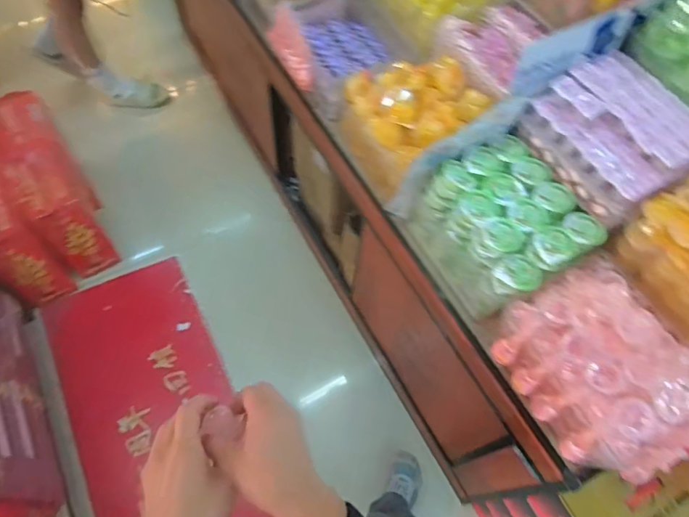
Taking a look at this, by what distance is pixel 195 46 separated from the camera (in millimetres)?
2131

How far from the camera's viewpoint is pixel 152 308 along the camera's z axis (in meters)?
1.58

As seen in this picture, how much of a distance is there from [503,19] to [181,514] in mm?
1110

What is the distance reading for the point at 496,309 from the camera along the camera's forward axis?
2.716ft

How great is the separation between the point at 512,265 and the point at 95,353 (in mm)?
1298

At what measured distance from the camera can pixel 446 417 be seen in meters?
1.23

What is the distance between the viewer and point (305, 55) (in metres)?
1.12

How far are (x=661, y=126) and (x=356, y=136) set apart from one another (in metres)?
0.57

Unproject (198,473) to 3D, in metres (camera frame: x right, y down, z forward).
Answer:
(-0.127, 0.187, 0.408)

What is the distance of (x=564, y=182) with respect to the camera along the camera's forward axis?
88.5 centimetres

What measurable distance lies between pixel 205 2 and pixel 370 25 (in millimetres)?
956

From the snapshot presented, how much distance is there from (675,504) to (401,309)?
0.67 metres

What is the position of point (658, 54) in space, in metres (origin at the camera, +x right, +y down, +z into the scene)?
(0.591, -0.383, 0.883)

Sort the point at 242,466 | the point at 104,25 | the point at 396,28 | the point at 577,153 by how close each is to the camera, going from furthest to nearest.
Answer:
the point at 104,25 > the point at 396,28 > the point at 577,153 > the point at 242,466

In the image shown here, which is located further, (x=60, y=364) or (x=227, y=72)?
(x=227, y=72)

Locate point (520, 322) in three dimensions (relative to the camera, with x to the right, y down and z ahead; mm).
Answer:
(297, 107, 795)

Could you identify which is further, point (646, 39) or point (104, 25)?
point (104, 25)

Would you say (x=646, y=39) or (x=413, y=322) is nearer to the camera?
(x=646, y=39)

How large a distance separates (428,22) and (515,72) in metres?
0.35

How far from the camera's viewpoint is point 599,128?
869 mm

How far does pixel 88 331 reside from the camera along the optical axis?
151.6cm

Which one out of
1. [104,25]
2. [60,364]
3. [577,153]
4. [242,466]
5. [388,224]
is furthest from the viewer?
[104,25]

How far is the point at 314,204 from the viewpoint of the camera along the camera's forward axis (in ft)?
5.23
